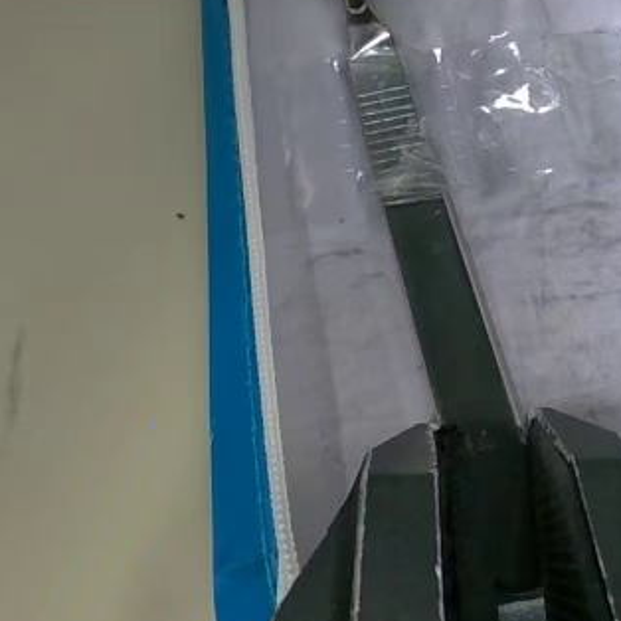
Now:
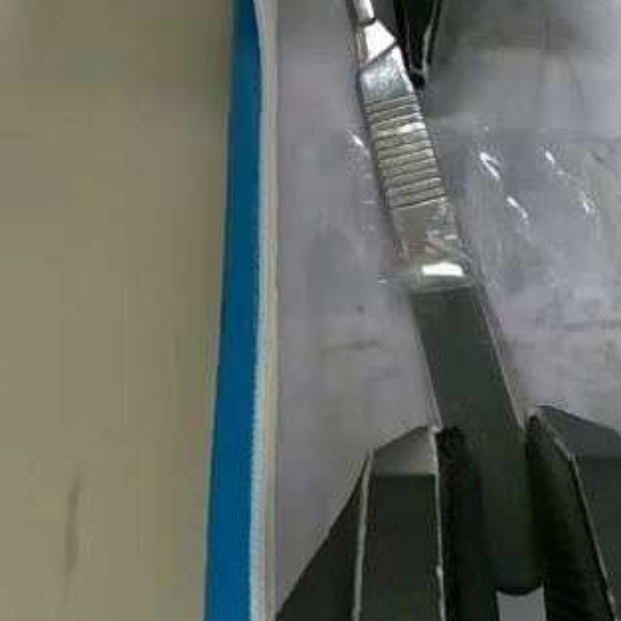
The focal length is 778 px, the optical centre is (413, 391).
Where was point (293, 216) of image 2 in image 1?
[270, 145]
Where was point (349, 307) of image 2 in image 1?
[329, 216]
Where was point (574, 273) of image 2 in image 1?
[550, 157]
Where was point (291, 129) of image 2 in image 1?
[262, 71]
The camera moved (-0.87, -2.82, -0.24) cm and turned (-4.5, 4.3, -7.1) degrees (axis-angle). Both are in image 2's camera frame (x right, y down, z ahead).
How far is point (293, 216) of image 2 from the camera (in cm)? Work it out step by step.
In image 1: (270, 145)
Lens distortion: small
Without the rotation = (270, 145) rotated by (4.5, -4.3, 7.1) degrees = (241, 51)
Shift in y = 51 - 216 = -165 px
Pixels from centre = 51 - 391 = -340 px
Depth = (focal length * move down - pixels from centre * move ahead) / shift = (778 * (-2.82) - (-340) * (-0.24)) / (-165) = (-2193.96 - 81.6) / (-165) = -2275.56 / (-165) = 13.8 cm
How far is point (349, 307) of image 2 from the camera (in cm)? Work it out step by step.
In image 1: (329, 216)
Lens distortion: small
Without the rotation = (329, 216) rotated by (4.5, -4.3, 7.1) degrees = (294, 135)
Shift in y = 135 - 307 = -172 px
Pixels from centre = 135 - 391 = -256 px
Depth = (focal length * move down - pixels from centre * move ahead) / shift = (778 * (-2.82) - (-256) * (-0.24)) / (-172) = (-2193.96 - 61.44) / (-172) = -2255.4 / (-172) = 13.1 cm
